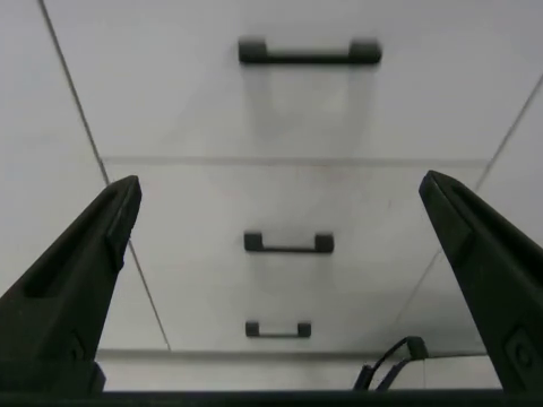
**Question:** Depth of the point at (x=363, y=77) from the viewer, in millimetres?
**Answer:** 310 mm from the camera.

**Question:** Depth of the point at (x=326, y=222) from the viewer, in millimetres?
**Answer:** 426 mm from the camera.

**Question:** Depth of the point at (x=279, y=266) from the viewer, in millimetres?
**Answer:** 480 mm from the camera.

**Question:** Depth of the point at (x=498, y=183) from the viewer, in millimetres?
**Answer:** 393 mm from the camera.

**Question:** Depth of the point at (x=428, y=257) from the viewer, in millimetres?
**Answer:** 472 mm from the camera.

